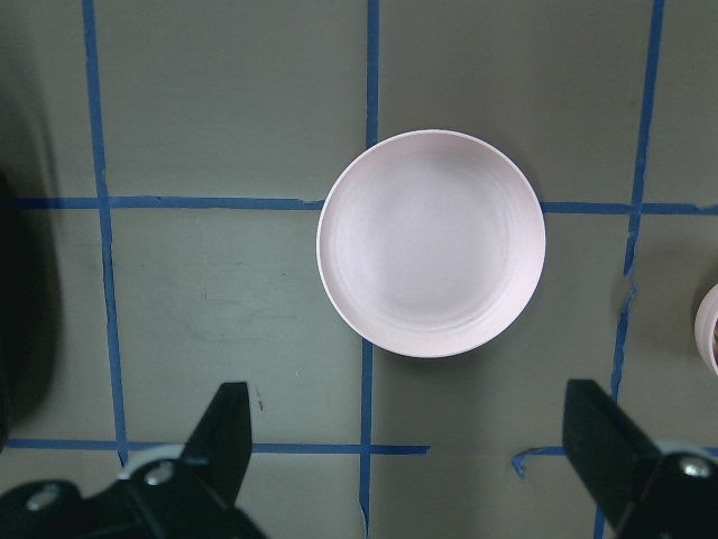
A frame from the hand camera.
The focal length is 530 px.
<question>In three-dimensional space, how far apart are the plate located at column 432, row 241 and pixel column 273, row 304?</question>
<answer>About 15.8 centimetres, straight-line.</answer>
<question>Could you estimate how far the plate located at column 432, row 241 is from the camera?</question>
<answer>Its depth is about 47.0 centimetres.</answer>
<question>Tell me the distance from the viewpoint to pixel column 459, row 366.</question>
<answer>It's 50.0 centimetres away.</answer>
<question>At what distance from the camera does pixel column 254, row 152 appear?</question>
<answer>Pixel column 254, row 152 sits about 46.1 centimetres away.</answer>
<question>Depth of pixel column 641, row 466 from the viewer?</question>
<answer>Looks like 10.8 centimetres.</answer>
